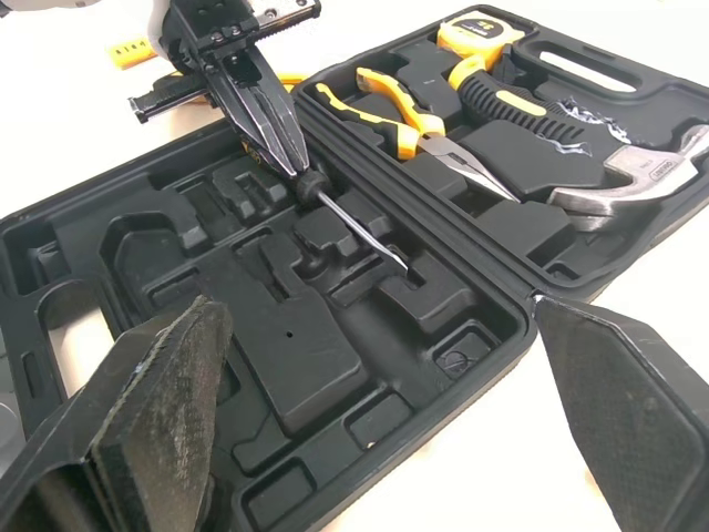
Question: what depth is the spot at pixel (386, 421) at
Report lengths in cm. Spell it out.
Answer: Seventeen centimetres

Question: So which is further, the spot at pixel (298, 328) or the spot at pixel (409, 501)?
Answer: The spot at pixel (298, 328)

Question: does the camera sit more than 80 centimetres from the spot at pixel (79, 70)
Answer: No

